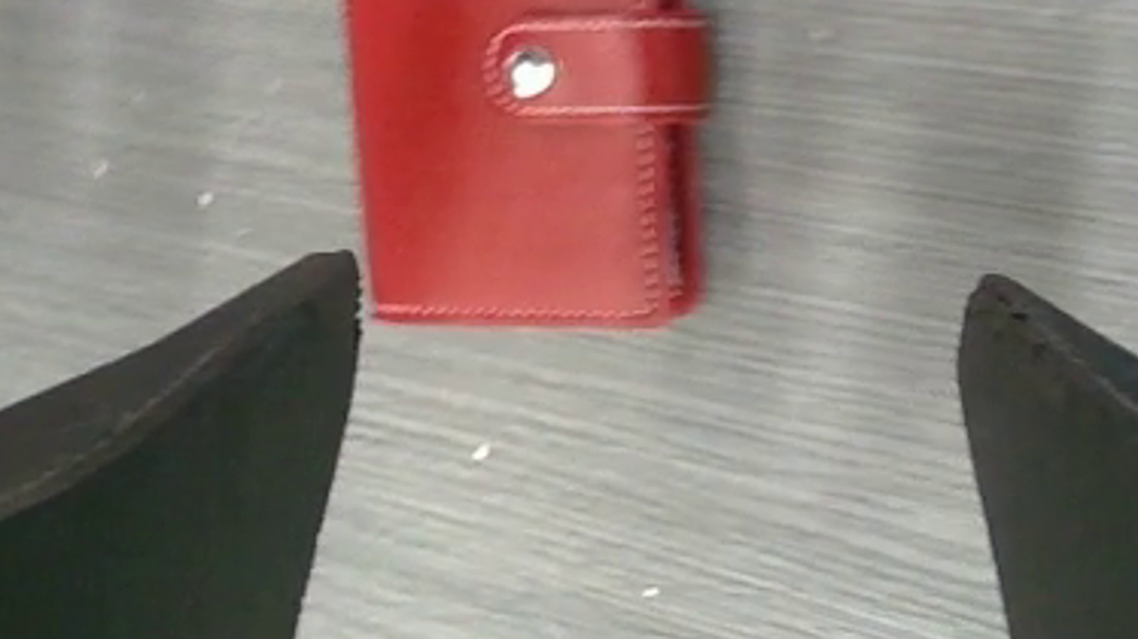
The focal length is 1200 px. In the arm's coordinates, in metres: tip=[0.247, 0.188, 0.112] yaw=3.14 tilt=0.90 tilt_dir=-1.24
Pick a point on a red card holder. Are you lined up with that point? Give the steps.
Red card holder: pixel (530, 56)
Going straight down, the gripper lands at: (842, 225)
Offset right in the image: about -0.056 m
Offset up in the image: about 0.034 m
Image right, in the arm's axes = (cos(yaw), sin(yaw)) = (cos(3.14), sin(3.14)) = (-1.000, 0.002)
Image up, in the arm's axes = (-sin(yaw), cos(yaw)) = (-0.002, -1.000)
Move = offset right * image right + offset up * image up = -0.056 * (-1.000, 0.002) + 0.034 * (-0.002, -1.000) = (0.056, -0.034) m
New position = tip + move = (0.247, 0.188) + (0.056, -0.034) = (0.303, 0.154) m
Length of the move = sqrt(0.056^2 + (-0.034)^2) = 0.066 m
Lined up (within 0.02 m)? 0.066 >= 0.02, so no
